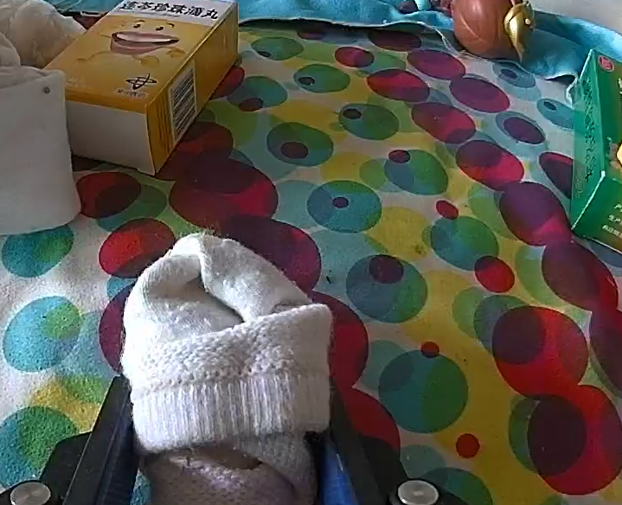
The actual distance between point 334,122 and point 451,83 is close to 7.4 cm.
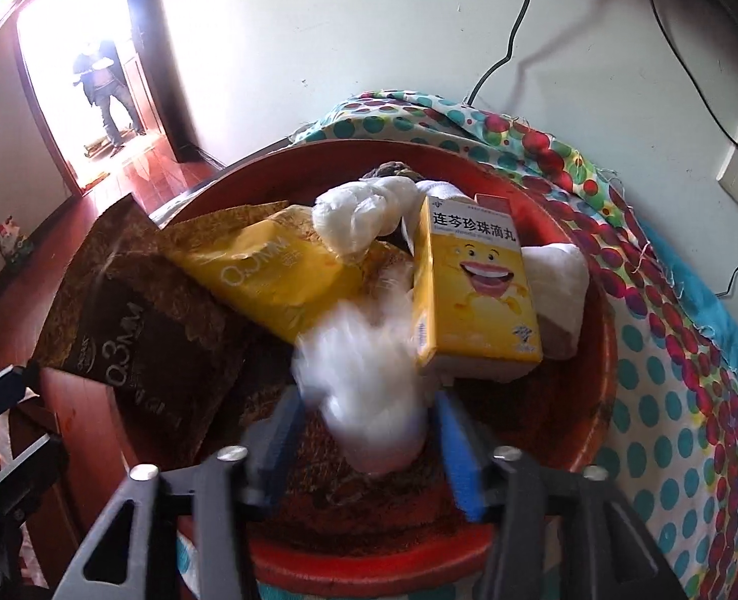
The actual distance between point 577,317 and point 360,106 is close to 35.6 cm.
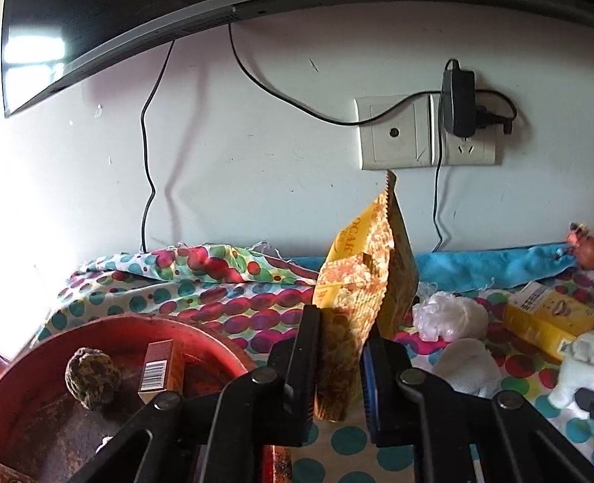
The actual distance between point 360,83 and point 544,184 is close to 28.9 cm.
